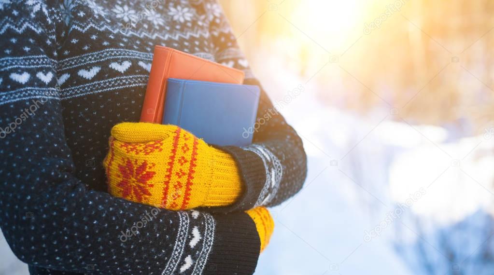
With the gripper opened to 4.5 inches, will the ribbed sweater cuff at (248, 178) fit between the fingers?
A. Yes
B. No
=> A. Yes
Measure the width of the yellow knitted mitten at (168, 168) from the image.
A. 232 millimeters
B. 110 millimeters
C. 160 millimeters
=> B. 110 millimeters
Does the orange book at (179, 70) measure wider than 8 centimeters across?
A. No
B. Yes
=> B. Yes
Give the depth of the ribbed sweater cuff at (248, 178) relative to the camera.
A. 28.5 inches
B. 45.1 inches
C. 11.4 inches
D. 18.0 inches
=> A. 28.5 inches
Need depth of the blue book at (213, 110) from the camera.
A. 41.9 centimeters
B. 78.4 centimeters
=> B. 78.4 centimeters
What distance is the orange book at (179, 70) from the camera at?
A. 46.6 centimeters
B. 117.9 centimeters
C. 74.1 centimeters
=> C. 74.1 centimeters
